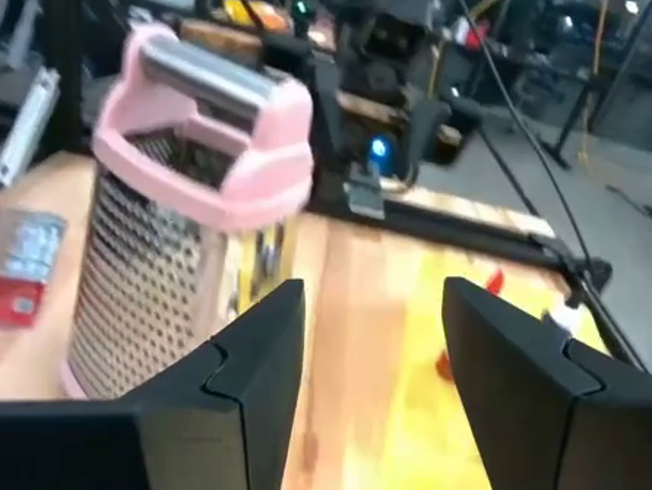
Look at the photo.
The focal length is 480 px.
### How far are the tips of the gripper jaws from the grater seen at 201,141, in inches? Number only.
9.3

